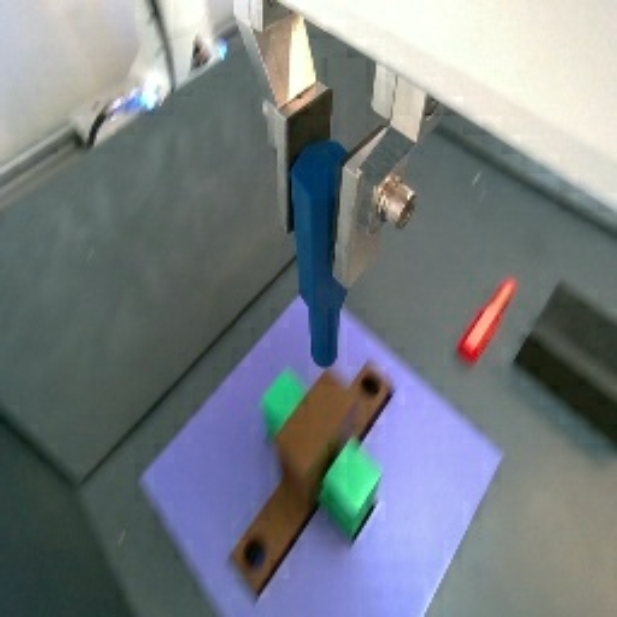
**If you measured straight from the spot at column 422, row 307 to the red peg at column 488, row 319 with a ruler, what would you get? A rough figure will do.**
8 cm.

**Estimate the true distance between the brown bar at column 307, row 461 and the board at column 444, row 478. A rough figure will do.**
14 cm.

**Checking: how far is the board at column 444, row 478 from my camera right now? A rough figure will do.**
33 cm.

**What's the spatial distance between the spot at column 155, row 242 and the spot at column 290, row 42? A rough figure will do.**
34 cm.

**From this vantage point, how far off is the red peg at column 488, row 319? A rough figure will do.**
44 cm.

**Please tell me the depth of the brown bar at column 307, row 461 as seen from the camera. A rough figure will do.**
26 cm.

